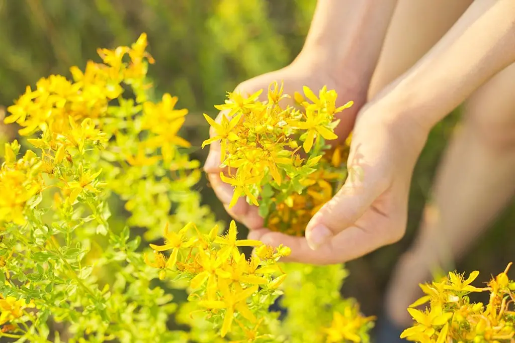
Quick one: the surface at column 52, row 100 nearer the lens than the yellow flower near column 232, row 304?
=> no
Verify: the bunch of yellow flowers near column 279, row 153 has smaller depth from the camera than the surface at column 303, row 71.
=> yes
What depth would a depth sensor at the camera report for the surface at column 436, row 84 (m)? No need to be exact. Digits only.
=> 0.54
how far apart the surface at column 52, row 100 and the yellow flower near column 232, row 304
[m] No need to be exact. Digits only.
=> 0.22
